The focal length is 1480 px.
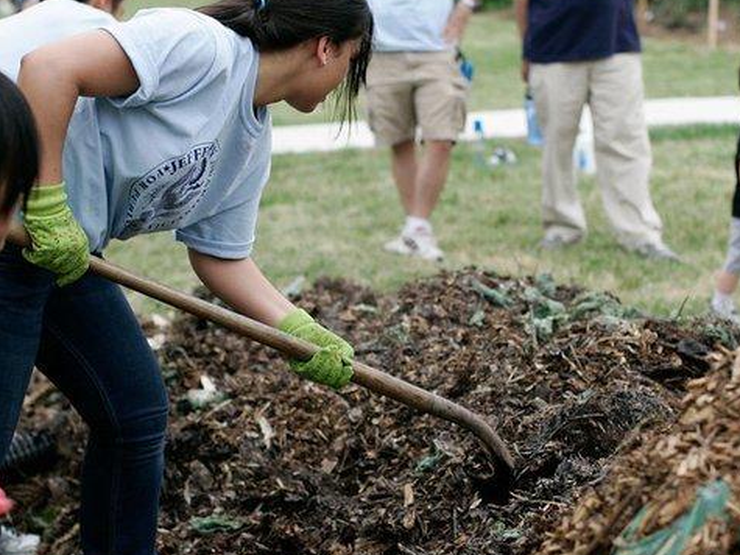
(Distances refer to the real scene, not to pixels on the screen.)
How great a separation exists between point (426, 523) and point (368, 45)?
4.20 feet

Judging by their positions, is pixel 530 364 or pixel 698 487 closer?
pixel 698 487

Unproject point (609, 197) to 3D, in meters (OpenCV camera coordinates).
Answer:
(1.25, -0.42, 7.71)

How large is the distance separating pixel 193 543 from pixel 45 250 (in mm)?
1479

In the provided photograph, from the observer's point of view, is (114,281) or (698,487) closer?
(698,487)

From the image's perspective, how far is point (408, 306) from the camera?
217 inches

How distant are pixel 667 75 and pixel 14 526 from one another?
10880 mm

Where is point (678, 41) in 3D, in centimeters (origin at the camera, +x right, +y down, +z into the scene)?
(362, -277, 1733)

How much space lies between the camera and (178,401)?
5.21 m

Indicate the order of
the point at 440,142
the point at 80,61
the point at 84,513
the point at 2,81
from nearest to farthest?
the point at 2,81 < the point at 80,61 < the point at 84,513 < the point at 440,142

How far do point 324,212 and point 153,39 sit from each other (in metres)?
5.65

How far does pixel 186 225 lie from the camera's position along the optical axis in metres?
3.79

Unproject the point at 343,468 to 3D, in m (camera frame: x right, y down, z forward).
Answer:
(-0.08, 0.58, 4.52)

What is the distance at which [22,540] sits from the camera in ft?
15.1

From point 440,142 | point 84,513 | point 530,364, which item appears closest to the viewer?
point 84,513

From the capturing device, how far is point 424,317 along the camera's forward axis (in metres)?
5.31

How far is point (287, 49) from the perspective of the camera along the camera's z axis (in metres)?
3.48

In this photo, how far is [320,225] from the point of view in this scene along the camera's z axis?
336 inches

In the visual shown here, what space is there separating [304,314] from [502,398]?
0.79 meters

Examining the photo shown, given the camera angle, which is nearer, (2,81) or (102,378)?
(2,81)

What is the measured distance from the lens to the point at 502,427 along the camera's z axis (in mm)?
4218

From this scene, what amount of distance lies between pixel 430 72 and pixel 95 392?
4542mm

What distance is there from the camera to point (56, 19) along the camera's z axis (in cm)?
361
